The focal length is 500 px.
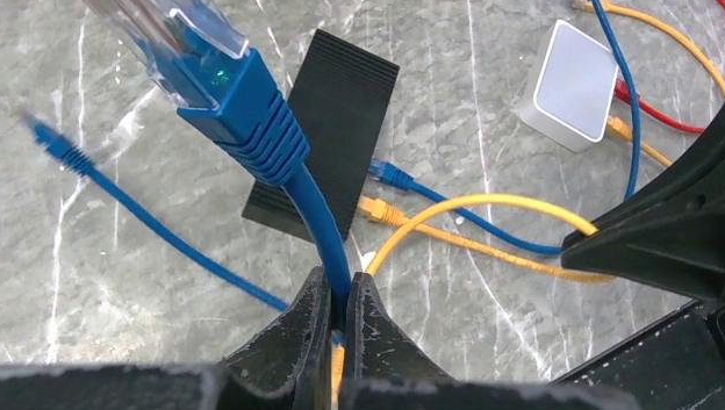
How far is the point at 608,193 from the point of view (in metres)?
0.427

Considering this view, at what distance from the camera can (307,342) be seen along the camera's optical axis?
0.292 feet

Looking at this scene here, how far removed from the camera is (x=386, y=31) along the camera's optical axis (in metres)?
0.405

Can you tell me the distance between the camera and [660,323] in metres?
0.403

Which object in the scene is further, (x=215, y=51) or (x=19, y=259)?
(x=19, y=259)

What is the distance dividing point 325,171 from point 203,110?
238mm

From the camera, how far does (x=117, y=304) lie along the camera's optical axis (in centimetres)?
28.4

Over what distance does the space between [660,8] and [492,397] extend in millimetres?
626

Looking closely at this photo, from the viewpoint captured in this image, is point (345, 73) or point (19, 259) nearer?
point (19, 259)

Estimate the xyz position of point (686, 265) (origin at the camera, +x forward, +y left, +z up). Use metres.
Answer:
(0.259, -0.171, -0.032)

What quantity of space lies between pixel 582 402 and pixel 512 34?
0.464 metres

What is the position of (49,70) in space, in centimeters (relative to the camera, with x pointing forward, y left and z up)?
(31.3, 19.4, 8.3)

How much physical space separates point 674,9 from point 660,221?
0.414 meters

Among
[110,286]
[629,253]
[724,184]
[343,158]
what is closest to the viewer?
[724,184]

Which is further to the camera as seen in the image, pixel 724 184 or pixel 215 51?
pixel 724 184

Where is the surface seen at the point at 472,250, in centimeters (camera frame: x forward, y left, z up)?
(36.7, -8.1, -3.3)

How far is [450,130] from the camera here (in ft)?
1.296

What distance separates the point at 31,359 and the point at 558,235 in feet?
1.188

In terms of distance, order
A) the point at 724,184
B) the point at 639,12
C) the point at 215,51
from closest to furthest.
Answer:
the point at 215,51 → the point at 724,184 → the point at 639,12

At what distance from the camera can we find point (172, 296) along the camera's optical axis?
0.294 metres

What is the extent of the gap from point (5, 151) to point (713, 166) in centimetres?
37.7

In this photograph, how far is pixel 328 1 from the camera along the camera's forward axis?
39.7cm

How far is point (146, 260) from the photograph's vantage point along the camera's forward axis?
0.972 ft
